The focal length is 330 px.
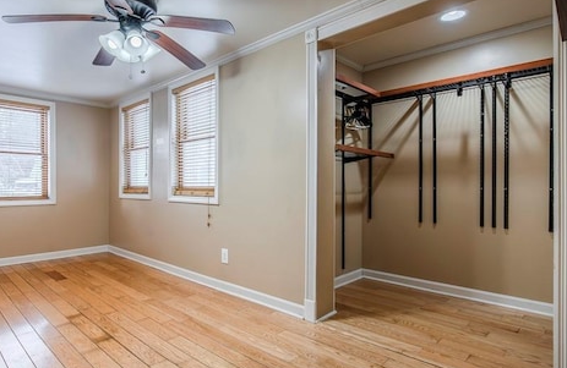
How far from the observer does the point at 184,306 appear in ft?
9.25

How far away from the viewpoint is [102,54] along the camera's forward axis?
8.10 ft

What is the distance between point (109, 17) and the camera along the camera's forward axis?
87.1 inches

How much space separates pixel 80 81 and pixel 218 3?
2.56 m

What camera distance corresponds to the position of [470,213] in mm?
3343

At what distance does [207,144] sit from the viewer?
11.6 feet

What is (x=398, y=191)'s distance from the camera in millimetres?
3774

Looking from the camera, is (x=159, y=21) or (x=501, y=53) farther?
(x=501, y=53)

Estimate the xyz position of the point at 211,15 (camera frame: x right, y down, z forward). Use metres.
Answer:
(-0.55, -1.26, 2.45)

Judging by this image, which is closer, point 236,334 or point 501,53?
point 236,334

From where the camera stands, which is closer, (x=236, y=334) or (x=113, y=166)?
(x=236, y=334)

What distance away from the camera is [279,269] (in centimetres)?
284

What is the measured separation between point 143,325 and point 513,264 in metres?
3.14

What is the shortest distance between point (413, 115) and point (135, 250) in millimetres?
3871

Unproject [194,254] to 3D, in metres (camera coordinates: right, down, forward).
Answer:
(-1.01, 0.79, 3.60)

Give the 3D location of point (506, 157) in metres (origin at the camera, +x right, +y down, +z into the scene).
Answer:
(1.92, -0.23, 3.15)

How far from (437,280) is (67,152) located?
5.01 m

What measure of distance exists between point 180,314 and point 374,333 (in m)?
1.50

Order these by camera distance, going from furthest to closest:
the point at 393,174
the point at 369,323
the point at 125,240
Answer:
the point at 125,240 > the point at 393,174 > the point at 369,323

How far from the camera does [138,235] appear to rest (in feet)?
14.4

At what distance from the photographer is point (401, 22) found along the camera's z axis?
238 centimetres

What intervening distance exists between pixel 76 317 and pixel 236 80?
2498mm

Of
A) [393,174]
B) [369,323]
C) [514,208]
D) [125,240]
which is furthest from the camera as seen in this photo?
[125,240]
